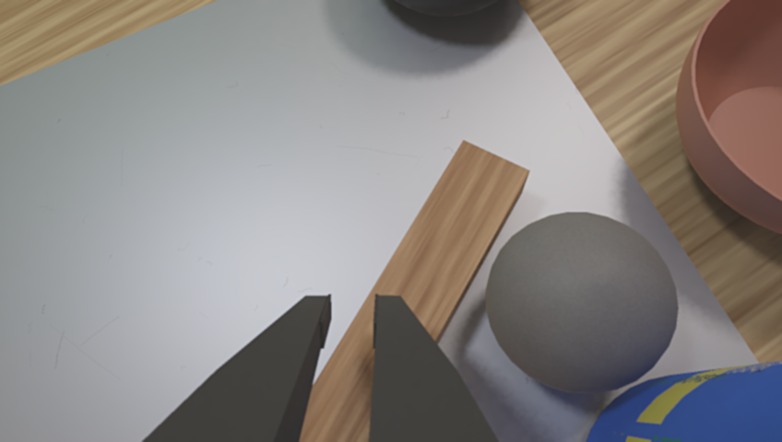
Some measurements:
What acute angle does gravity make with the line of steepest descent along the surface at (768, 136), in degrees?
90 deg
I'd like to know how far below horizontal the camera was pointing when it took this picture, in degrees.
69 deg
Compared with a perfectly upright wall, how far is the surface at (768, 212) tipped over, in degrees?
6 deg
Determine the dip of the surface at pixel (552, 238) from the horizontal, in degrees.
37 deg
